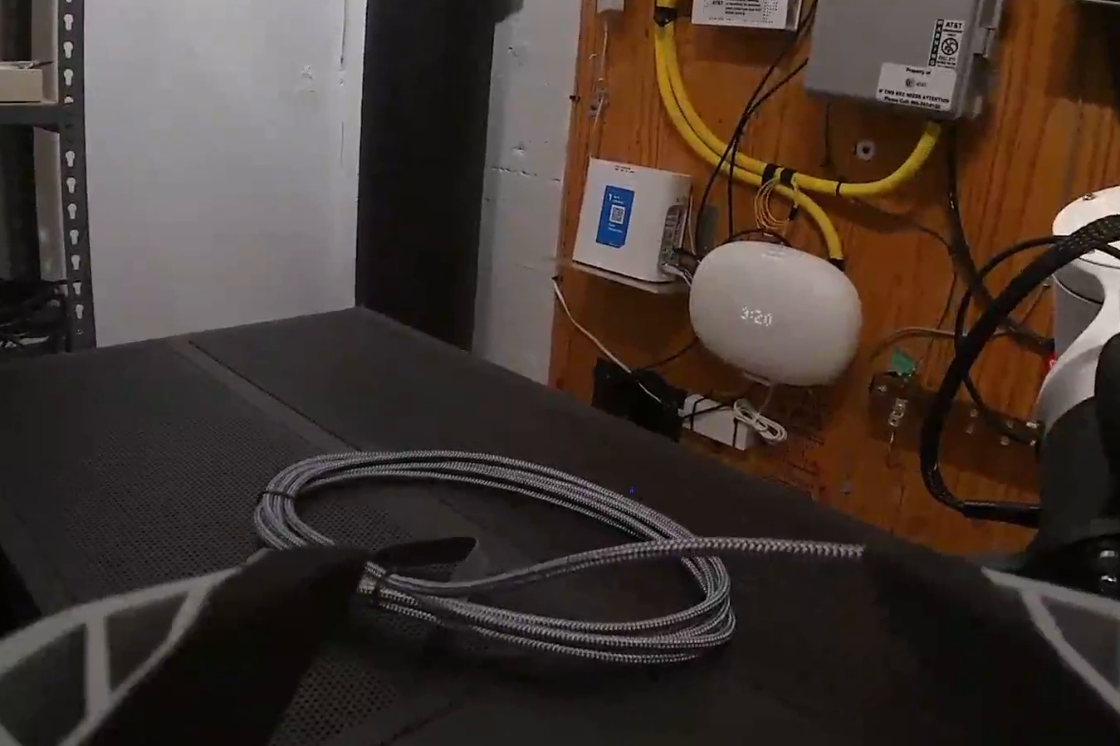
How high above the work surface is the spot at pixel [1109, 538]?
It's 103 millimeters up.
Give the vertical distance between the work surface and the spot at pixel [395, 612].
It's 0 millimeters up.
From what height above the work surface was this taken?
It's 197 millimeters up.
